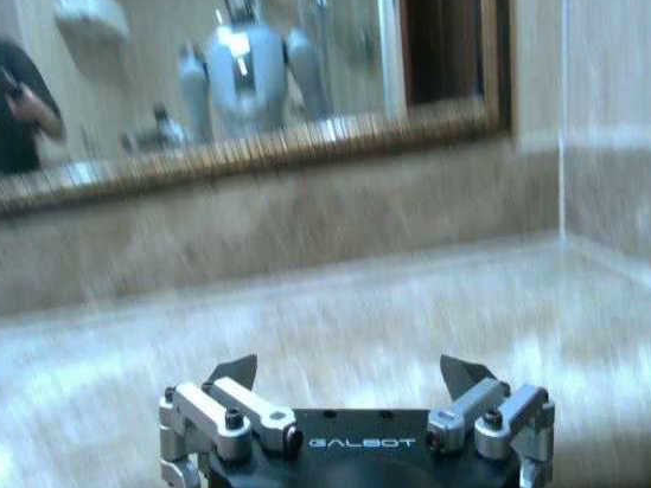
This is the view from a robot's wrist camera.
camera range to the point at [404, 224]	62.5 centimeters
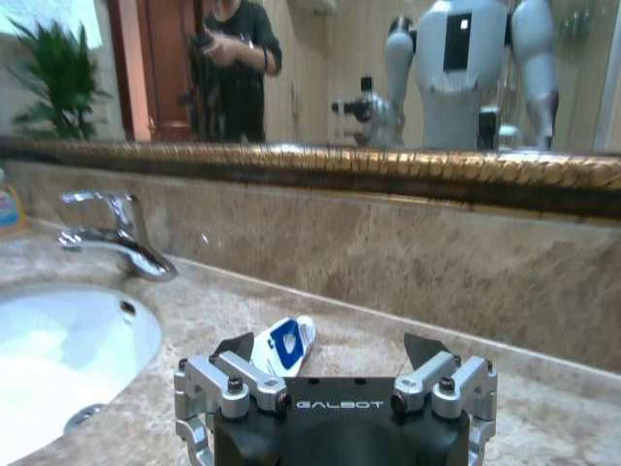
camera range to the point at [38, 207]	92.7 centimeters
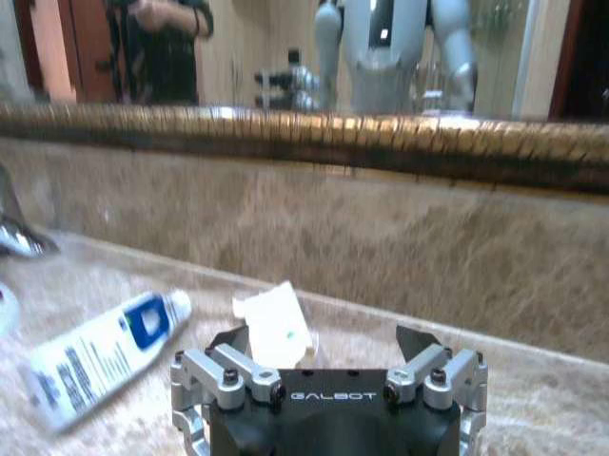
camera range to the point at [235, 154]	42.1 centimeters
